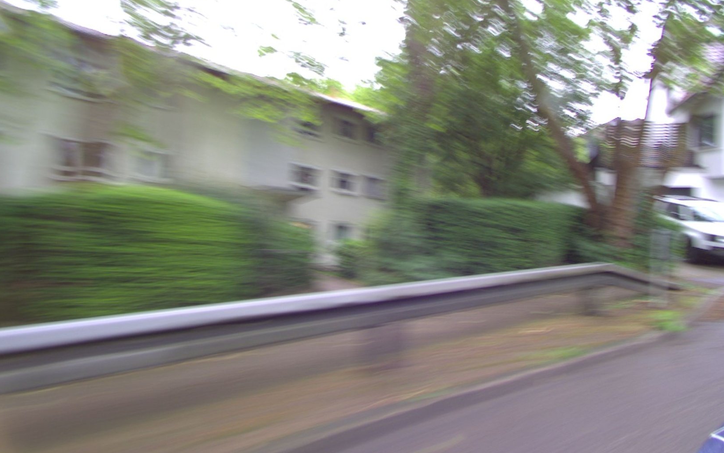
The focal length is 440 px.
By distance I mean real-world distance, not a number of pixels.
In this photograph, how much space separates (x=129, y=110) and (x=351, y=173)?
10743 millimetres

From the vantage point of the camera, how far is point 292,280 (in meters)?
8.80

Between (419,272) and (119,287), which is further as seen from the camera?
(419,272)

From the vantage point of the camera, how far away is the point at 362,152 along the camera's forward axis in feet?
76.1

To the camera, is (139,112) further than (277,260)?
Yes

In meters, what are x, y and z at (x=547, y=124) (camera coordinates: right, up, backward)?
(5.32, 2.79, -12.31)

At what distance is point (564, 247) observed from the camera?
10928 millimetres

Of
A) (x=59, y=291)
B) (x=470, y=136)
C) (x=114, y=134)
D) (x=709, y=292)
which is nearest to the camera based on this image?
(x=59, y=291)

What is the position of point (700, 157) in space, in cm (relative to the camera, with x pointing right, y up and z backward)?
(1391, 272, -1754)

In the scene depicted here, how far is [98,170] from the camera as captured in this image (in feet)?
18.6

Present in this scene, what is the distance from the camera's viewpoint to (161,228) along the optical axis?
4411 mm

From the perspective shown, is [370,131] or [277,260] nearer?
[277,260]

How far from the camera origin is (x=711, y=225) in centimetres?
1318

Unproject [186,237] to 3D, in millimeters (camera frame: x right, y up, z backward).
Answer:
(-1833, -114, -4644)

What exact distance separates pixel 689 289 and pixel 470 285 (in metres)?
4.48

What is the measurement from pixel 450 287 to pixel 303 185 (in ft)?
47.8

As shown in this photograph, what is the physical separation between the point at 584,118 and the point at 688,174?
16.0 ft

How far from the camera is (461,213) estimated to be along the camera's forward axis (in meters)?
8.40

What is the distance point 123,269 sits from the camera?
417 centimetres

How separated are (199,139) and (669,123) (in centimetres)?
1915

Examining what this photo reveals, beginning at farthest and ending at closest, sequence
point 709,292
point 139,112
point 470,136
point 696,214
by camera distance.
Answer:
1. point 470,136
2. point 139,112
3. point 696,214
4. point 709,292

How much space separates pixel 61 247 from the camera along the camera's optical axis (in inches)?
154

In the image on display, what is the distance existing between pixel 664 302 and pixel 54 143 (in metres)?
17.0
